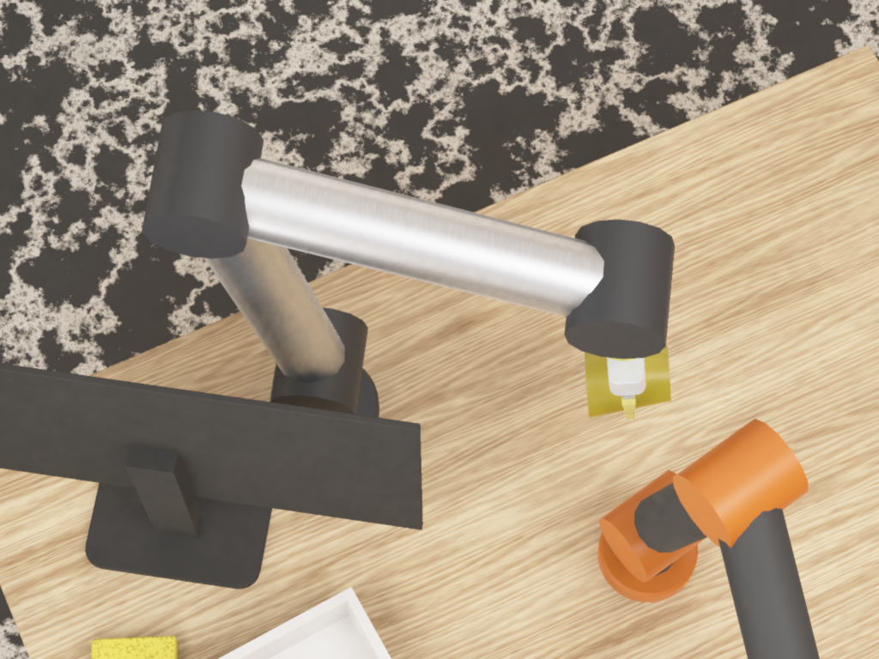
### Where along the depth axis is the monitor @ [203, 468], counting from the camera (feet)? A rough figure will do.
8 ft

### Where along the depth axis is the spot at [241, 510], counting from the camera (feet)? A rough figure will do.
9 ft

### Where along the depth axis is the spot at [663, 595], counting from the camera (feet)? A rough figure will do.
9 ft

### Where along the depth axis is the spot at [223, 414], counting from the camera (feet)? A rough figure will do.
7 ft

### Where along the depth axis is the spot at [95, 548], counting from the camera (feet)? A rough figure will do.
9 ft

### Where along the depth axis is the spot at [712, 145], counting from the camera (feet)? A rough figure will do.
9 ft

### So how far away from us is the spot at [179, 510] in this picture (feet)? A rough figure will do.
8 ft

